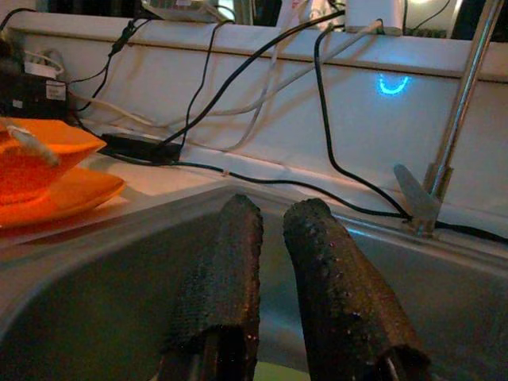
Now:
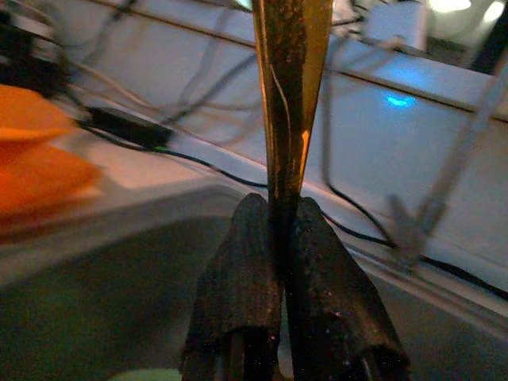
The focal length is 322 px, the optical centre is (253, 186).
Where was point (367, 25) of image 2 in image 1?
[348, 14]
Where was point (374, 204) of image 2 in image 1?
[383, 180]
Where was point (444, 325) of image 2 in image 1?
[469, 280]
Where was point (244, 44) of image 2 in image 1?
[238, 54]
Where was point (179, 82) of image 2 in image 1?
[182, 99]
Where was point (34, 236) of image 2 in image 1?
[77, 235]
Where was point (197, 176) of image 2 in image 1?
[209, 181]
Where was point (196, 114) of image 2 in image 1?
[201, 126]
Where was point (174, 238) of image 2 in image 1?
[199, 234]
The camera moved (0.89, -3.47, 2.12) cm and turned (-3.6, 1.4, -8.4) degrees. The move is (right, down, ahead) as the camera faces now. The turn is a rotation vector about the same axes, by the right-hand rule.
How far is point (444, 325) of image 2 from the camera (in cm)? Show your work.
Match in image 1: (469, 280)
Lens distortion: small
Without the rotation = (469, 280) rotated by (3.6, -1.4, 8.4) degrees = (440, 286)
Shift in y = 286 − 325 = -39 px
Pixels from centre = 286 − 186 = 100 px
Depth = (focal length × move down − pixels from centre × move ahead) ÷ shift = (322 × (-3.47) − 100 × 2.12) ÷ (-39) = (-1117.34 − 212) ÷ (-39) = -1329.34 ÷ (-39) = 34.1 cm
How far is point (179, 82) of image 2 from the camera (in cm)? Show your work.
Match in image 1: (182, 99)
Lens distortion: small
Without the rotation = (182, 99) rotated by (3.6, -1.4, 8.4) degrees = (188, 66)
Shift in y = 66 − 82 = -16 px
Pixels from centre = 66 − 186 = -120 px
Depth = (focal length × move down − pixels from centre × move ahead) ÷ shift = (322 × (-3.47) − (-120) × 2.12) ÷ (-16) = (-1117.34 − (-254.4)) ÷ (-16) = -862.94 ÷ (-16) = 53.9 cm
